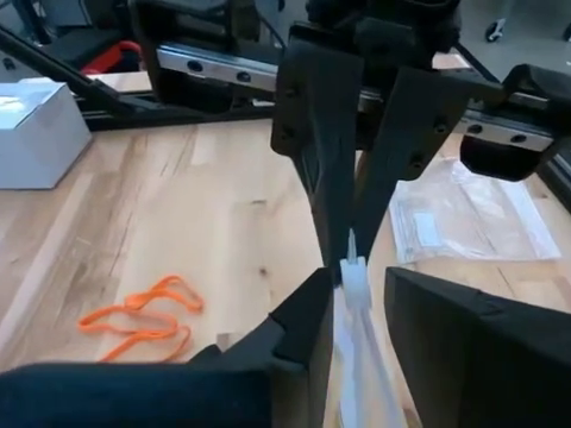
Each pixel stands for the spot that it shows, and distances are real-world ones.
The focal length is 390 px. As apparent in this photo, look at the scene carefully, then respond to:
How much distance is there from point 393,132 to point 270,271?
9.27 inches

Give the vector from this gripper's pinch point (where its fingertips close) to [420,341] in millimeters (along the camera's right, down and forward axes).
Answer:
(6, 6, -32)

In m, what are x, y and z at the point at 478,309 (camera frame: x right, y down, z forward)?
(0.034, 0.017, 0.064)

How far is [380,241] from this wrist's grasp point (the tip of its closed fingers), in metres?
0.27

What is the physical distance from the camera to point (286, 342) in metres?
0.07

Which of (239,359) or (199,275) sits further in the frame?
(199,275)

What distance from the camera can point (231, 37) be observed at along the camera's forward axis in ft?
0.49

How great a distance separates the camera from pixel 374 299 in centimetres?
32.3

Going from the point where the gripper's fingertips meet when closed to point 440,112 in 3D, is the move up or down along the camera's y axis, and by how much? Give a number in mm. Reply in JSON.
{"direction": "up", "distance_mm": 57}

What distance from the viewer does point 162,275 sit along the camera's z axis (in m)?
0.36

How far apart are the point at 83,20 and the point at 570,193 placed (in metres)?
2.54

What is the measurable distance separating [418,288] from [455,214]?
33.6 centimetres

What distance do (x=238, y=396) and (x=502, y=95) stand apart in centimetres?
16.0

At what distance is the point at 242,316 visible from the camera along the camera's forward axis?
12.63 inches

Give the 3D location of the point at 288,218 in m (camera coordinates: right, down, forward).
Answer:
(0.004, 0.004, 0.401)

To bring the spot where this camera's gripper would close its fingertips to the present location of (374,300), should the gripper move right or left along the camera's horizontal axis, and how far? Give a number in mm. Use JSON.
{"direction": "right", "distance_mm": 55}

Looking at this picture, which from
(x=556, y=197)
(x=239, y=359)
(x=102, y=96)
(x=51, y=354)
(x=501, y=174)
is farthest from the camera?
(x=102, y=96)

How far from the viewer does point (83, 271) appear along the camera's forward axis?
14.50 inches

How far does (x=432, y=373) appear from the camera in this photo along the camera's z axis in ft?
0.22

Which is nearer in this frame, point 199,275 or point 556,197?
point 199,275

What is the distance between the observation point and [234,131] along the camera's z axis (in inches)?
20.79

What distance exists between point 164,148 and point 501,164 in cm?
42.2

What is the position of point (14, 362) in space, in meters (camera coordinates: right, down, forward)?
(-0.204, 0.112, 0.309)

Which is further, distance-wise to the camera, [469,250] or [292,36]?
[469,250]

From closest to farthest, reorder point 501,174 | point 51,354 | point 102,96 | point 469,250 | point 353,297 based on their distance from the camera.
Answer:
1. point 353,297
2. point 501,174
3. point 51,354
4. point 469,250
5. point 102,96

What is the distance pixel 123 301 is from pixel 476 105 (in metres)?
0.31

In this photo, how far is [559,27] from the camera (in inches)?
104.25
